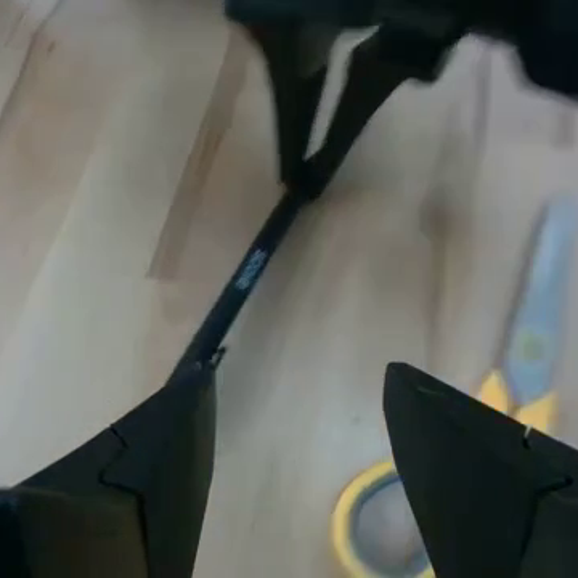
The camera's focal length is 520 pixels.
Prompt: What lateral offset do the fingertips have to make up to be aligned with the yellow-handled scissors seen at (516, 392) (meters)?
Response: 0.09 m to the right to line up with the yellow-handled scissors seen at (516, 392).

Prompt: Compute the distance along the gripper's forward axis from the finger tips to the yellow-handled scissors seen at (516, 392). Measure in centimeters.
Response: The yellow-handled scissors seen at (516, 392): 8 cm.

